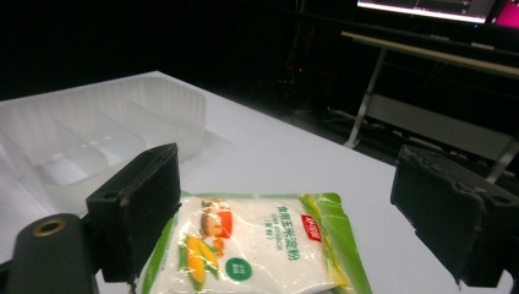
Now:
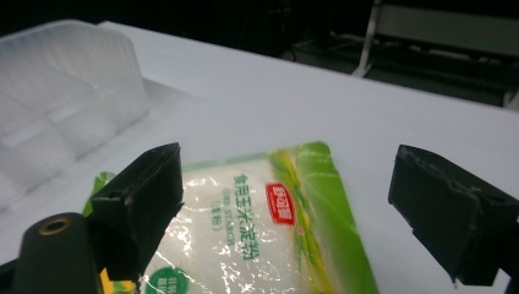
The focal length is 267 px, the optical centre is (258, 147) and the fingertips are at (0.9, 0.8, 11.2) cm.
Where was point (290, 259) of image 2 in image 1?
[320, 263]
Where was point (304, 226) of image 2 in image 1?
[327, 244]
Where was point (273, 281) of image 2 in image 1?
[310, 275]
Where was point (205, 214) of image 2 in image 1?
[260, 228]
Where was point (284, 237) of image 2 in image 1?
[315, 248]
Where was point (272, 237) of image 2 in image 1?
[307, 247]
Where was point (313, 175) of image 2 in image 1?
[330, 216]
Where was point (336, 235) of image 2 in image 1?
[345, 258]
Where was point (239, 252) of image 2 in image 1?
[285, 255]
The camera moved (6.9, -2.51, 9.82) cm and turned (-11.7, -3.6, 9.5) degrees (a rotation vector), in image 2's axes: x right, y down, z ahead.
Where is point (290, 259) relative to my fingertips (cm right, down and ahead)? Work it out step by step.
Match in image 1: (320, 263)
Lens distortion: small
With the camera's turn undone = (320, 263) rotated by (11.7, 3.6, -9.5) degrees = (347, 192)
Disparity in y = 192 − 259 = -67 px
Pixels from centre = 192 − 147 = 45 px
Depth = (focal length × move down − pixels from centre × move ahead) / disparity = (267 × (-2.51) − 45 × 9.82) / (-67) = (-670.17 − 441.9) / (-67) = -1112.07 / (-67) = 16.6 cm
Right of the camera = (x − centre x) × depth / focal length = (290 − 258) × 16.6 / 267 = 2.0 cm
Down from the camera = (y − centre y) × depth / focal length = (259 − 147) × 16.6 / 267 = 7.0 cm
From the fingertips = (right, down, depth) − fingertips = (2.0, 7.0, 16.6) − (0.9, 0.8, 11.2) = (1.1, 6.2, 5.4) cm
Would closing now pinch that exact spot? no
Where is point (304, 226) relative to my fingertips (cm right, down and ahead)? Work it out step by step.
Match in image 1: (327, 244)
Lens distortion: small
With the camera's turn undone = (327, 244) rotated by (11.7, 3.6, -9.5) degrees = (352, 174)
Disparity in y = 174 − 226 = -52 px
Pixels from centre = 174 − 147 = 27 px
Depth = (focal length × move down − pixels from centre × move ahead) / disparity = (267 × (-2.51) − 27 × 9.82) / (-52) = (-670.17 − 265.14) / (-52) = -935.31 / (-52) = 18.0 cm
Right of the camera = (x − centre x) × depth / focal length = (304 − 258) × 18.0 / 267 = 3.1 cm
Down from the camera = (y − centre y) × depth / focal length = (226 − 147) × 18.0 / 267 = 5.3 cm
From the fingertips = (right, down, depth) − fingertips = (3.1, 5.3, 18.0) − (0.9, 0.8, 11.2) = (2.2, 4.5, 6.8) cm
Would closing now pinch that exact spot? no
